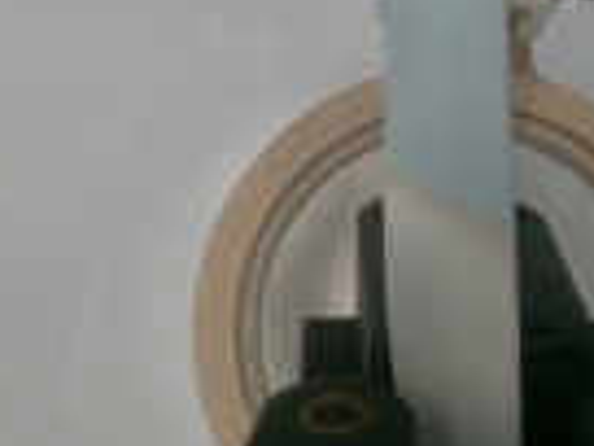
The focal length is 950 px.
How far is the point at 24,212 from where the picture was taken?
230mm

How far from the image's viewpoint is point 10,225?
230mm

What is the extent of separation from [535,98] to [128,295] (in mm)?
122

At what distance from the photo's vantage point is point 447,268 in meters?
0.086

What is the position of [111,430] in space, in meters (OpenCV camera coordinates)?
(-0.043, 0.049, 0.225)

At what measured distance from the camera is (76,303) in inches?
8.98

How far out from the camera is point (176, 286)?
0.229 metres

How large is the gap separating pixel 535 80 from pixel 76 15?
0.133 meters

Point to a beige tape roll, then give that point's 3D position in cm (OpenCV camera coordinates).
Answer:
(233, 303), at (-0.9, 1.2, 13.7)

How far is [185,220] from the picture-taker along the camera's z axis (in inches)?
9.09

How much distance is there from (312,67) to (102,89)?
5.1 cm

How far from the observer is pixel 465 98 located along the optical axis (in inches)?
3.54

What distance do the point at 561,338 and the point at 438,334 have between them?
0.043 feet

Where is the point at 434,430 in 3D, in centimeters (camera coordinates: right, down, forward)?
(1.2, 1.9, 8.3)

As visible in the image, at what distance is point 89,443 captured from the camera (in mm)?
225

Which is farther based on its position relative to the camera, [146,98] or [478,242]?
[146,98]
